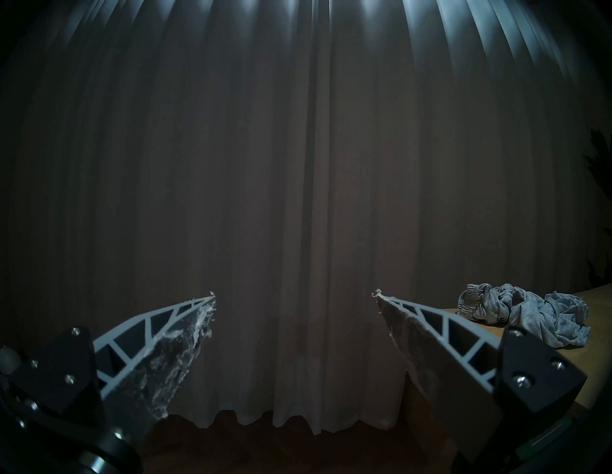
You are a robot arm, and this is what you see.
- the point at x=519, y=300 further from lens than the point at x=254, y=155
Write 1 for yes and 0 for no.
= 0
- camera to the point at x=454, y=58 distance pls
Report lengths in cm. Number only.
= 97.0
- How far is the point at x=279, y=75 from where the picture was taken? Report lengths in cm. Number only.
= 92.5
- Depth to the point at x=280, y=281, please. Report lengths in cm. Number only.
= 94.4
